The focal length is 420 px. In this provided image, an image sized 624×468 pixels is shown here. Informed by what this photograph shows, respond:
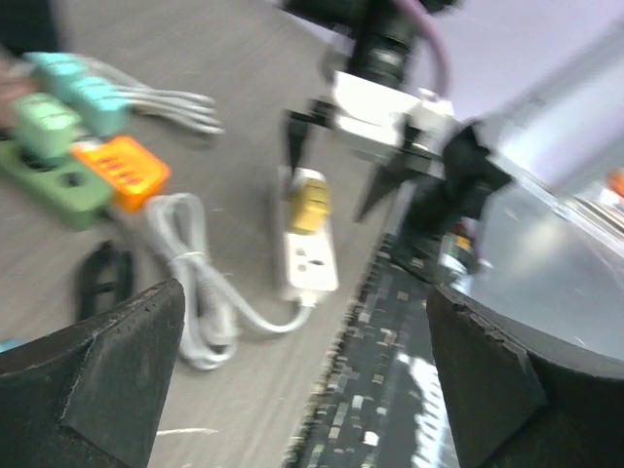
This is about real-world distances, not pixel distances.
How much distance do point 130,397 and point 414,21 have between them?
0.326 meters

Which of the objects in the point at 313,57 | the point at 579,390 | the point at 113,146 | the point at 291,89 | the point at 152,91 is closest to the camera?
the point at 579,390

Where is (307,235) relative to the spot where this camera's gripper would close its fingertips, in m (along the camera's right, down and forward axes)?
(-0.002, -0.017, 0.292)

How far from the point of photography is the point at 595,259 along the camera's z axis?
2.444 ft

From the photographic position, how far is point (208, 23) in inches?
24.39

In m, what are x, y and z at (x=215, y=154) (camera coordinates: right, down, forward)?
(-0.112, -0.092, 0.490)

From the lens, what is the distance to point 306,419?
37.1cm

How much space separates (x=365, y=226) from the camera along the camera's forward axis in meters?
0.535

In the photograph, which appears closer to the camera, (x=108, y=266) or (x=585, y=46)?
(x=108, y=266)

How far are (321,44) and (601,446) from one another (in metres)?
0.767

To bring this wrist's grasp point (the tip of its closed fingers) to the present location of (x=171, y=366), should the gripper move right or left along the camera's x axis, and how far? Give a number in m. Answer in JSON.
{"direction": "left", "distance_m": 0.042}

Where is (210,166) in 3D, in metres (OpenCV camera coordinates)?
(-0.115, -0.077, 0.476)

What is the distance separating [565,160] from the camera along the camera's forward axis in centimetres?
78.0

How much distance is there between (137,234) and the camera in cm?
39.4

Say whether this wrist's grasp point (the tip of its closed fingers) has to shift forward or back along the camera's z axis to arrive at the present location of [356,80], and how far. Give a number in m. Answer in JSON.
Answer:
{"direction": "forward", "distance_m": 0.136}

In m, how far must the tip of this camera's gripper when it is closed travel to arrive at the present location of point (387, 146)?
0.149

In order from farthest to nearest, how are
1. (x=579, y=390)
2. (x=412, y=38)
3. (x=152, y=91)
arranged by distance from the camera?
(x=152, y=91), (x=412, y=38), (x=579, y=390)

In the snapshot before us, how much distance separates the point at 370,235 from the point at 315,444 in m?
0.258

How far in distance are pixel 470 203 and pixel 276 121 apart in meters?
0.272

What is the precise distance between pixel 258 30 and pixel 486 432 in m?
0.694

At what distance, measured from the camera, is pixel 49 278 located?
0.339 metres

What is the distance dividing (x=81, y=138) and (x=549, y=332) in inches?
24.25

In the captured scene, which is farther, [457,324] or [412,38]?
[412,38]

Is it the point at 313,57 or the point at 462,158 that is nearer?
the point at 462,158

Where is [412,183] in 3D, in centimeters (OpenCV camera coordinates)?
(15.0, -7.5, 62.7)

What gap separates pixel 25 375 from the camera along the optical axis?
0.217 feet

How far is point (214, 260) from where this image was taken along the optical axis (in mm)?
416
